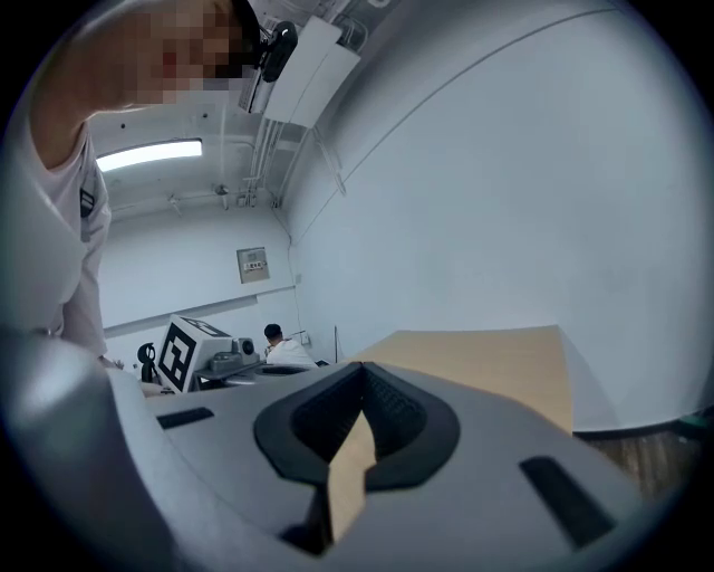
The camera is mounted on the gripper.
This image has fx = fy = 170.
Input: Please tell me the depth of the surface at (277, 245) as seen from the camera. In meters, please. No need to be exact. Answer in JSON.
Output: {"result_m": 2.6}
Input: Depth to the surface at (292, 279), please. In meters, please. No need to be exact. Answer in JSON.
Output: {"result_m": 2.7}
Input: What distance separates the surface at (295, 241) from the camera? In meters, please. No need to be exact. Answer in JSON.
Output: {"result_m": 2.5}
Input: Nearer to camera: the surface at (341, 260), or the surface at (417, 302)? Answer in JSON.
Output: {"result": "surface at (417, 302)"}
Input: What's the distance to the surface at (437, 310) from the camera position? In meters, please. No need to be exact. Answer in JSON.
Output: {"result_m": 0.9}
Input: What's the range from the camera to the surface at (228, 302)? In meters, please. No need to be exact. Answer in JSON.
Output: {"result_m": 2.1}
